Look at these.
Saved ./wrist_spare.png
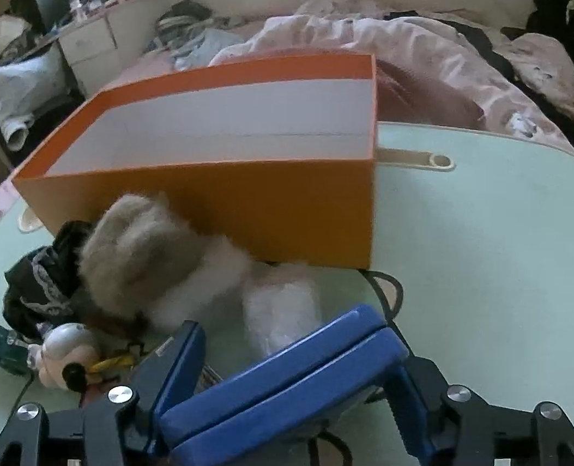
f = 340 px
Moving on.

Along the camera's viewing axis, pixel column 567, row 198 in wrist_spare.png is 170 mm out.
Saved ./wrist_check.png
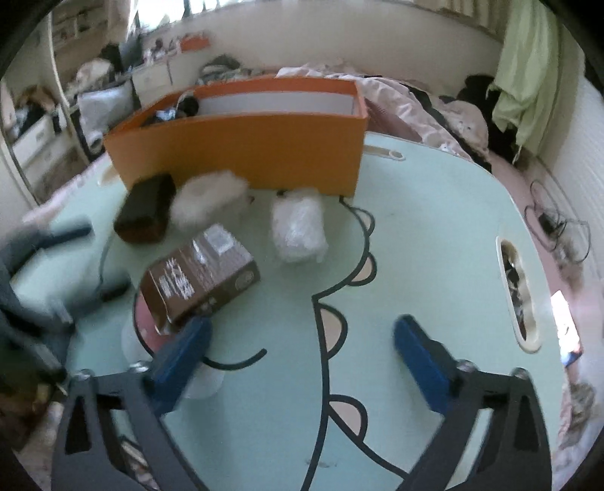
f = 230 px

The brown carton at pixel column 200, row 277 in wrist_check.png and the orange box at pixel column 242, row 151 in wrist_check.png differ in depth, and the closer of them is the brown carton.
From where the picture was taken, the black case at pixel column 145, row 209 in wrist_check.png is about 132 mm away.
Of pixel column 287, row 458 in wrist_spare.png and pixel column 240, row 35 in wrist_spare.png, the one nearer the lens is pixel column 287, row 458 in wrist_spare.png.
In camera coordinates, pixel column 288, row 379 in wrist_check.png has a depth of 98 mm.
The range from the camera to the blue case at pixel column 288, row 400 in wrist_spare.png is 72 mm.
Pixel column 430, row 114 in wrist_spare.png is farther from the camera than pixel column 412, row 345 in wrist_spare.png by 145 mm.
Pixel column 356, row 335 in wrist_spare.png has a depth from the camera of 85 mm.
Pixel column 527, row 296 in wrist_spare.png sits 134 mm from the camera.
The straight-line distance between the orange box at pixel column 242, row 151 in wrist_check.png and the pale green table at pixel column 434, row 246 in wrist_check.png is 147 mm.
